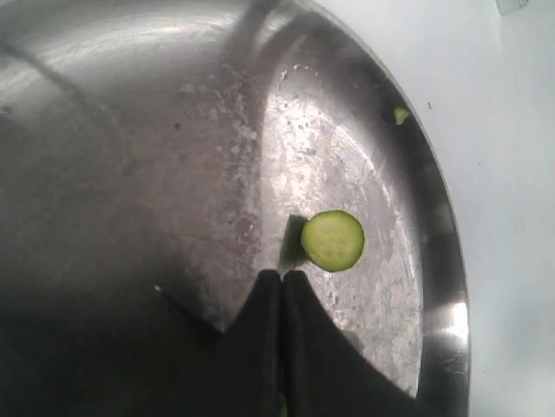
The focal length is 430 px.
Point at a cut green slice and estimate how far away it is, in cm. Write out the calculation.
Pixel: (332, 238)
Edges: (312, 218), (356, 262)
Apparent size = sqrt((356 - 312)^2 + (262 - 218)^2) = 62 px
True size: about 2.2 cm
Depth = focal length * true size / apparent size = 430 * 2.2 / 62 = 15.3 cm
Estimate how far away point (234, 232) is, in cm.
13.9
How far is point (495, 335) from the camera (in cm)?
30.9
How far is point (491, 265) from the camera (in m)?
0.309
